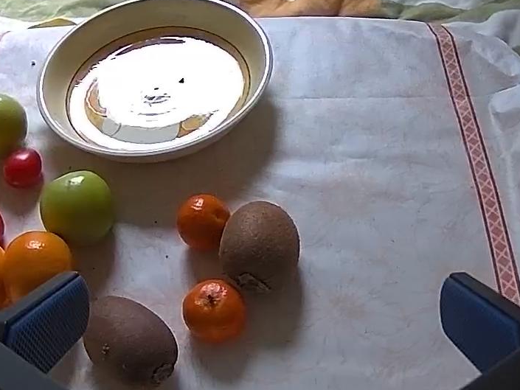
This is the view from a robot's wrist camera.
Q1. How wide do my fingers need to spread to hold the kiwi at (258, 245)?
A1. Roughly 49 millimetres.

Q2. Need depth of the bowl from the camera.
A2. Roughly 477 millimetres.

